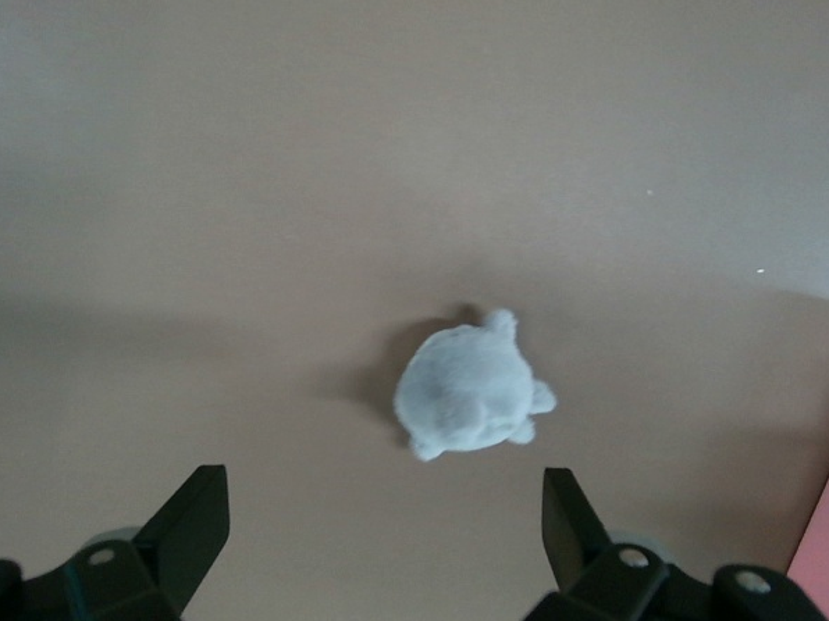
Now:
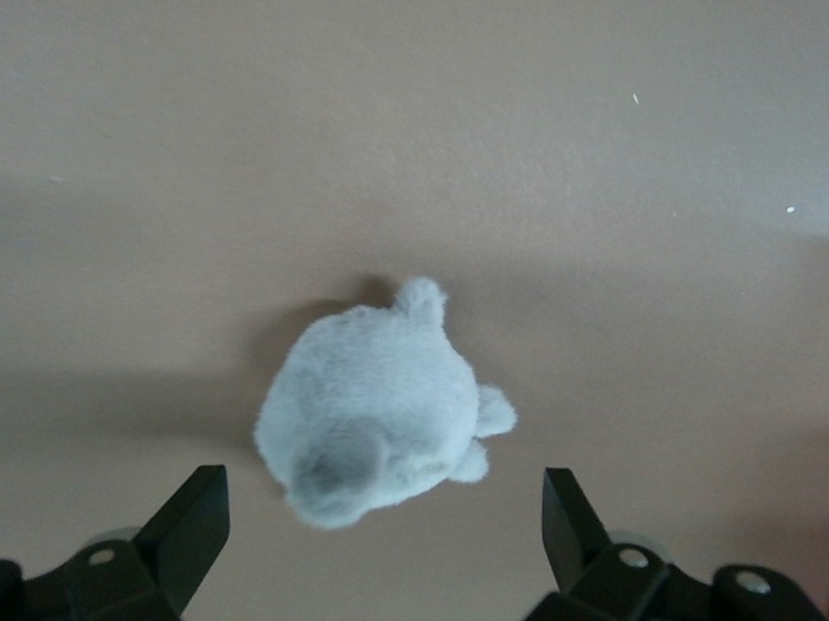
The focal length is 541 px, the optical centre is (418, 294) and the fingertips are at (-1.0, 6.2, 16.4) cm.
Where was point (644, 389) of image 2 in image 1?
[646, 392]
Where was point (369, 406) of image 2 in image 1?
[476, 386]
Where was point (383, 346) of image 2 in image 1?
[481, 351]
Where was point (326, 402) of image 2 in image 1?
[449, 381]
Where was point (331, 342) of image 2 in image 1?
[449, 346]
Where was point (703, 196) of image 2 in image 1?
[694, 259]
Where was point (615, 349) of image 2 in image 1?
[626, 362]
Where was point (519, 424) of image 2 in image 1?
[557, 407]
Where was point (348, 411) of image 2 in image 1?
[463, 388]
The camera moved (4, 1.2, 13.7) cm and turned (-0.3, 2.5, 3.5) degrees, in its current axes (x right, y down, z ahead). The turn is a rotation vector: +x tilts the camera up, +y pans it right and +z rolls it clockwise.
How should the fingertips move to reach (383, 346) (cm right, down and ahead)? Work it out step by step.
Same point in image 1: (481, 351)
Lens distortion: small
Corrected for the turn = (481, 351) rotated by (0.3, -2.5, -3.5) degrees = (460, 345)
Shift in x = 460 - 383 = 77 px
Pixels from centre = 460 - 418 = 42 px
Depth = (focal length * move right - pixels from centre * move ahead) / shift = (541 * 4 - 42 * 13.7) / 77 = (2164 - 575.4) / 77 = 1588.6 / 77 = 20.6 cm
Right of the camera = (x - centre x) * depth / focal length = (383 - 418) * 20.6 / 541 = -1.3 cm
Down from the camera = (y - centre y) * depth / focal length = (346 - 294) * 20.6 / 541 = 2.0 cm
Offset = (right, down, depth) - fingertips = (-1.3, 2.0, 20.6) - (-1.0, 6.2, 16.4) = (-0.3, -4.2, 4.2) cm
Between the fingers? no
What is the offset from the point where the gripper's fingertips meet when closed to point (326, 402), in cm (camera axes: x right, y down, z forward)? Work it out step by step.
Same point in image 1: (449, 381)
Lens distortion: small
Corrected for the turn = (449, 381) rotated by (0.3, -2.5, -3.5) degrees = (431, 377)
Shift in x = 431 - 326 = 105 px
Pixels from centre = 431 - 418 = 13 px
Depth = (focal length * move right - pixels from centre * move ahead) / shift = (541 * 4 - 13 * 13.7) / 105 = (2164 - 178.1) / 105 = 1985.9 / 105 = 18.9 cm
Right of the camera = (x - centre x) * depth / focal length = (326 - 418) * 18.9 / 541 = -3.2 cm
Down from the camera = (y - centre y) * depth / focal length = (402 - 294) * 18.9 / 541 = 3.8 cm
Offset = (right, down, depth) - fingertips = (-3.2, 3.8, 18.9) - (-1.0, 6.2, 16.4) = (-2.2, -2.4, 2.5) cm
Between the fingers? no
